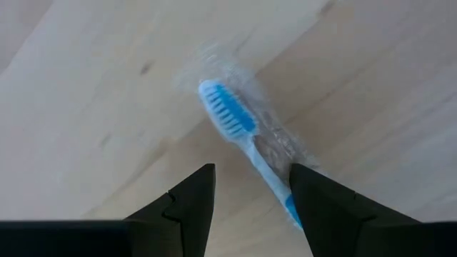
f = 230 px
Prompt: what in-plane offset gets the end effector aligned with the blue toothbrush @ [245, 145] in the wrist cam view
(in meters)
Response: Left: 0.003 meters and up: 0.012 meters

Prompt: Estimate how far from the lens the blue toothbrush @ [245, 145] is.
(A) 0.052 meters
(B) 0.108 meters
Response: B

